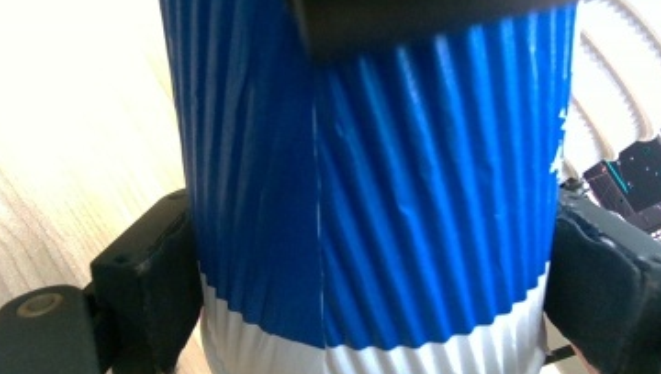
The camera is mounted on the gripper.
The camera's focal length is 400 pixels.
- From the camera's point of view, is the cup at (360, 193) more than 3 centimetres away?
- yes
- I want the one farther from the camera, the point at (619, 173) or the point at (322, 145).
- the point at (619, 173)
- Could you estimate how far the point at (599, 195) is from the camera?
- 164.8 centimetres
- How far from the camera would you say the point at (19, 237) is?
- 11.0 centimetres
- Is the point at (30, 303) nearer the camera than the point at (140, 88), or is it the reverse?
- the point at (30, 303)
